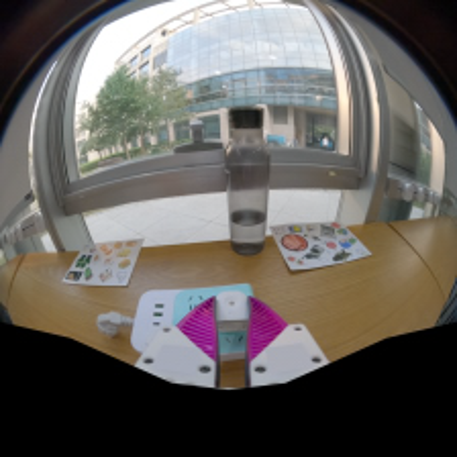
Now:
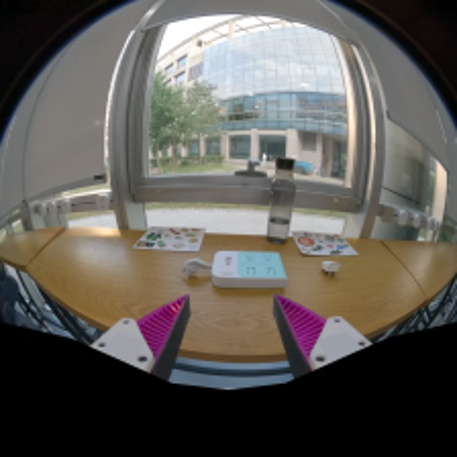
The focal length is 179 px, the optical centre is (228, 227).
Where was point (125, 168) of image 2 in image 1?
[48, 177]
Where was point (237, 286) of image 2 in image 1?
hidden
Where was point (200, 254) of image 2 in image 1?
[129, 289]
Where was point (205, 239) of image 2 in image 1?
[139, 260]
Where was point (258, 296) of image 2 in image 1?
hidden
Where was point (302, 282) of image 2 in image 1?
hidden
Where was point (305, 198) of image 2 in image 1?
[286, 175]
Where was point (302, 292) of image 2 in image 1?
hidden
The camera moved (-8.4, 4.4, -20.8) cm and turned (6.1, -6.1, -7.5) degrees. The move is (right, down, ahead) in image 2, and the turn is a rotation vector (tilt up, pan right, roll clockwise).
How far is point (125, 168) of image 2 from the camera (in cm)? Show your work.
In image 1: (48, 177)
Lens distortion: too large to triangulate
Depth by eye ≈ 55.3 cm
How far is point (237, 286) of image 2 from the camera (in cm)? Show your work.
In image 1: hidden, so can't triangulate
Depth by eye ≈ 35.8 cm
